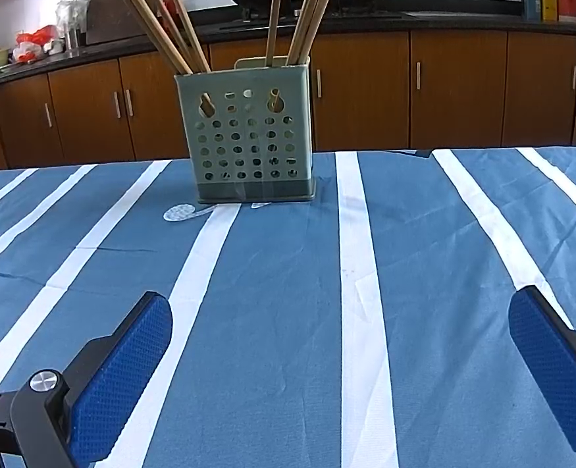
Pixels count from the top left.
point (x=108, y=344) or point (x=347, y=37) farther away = Point (x=347, y=37)
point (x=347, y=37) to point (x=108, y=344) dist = 148.2 centimetres
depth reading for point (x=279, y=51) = 138.6 centimetres
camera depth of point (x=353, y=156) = 52.8 centimetres
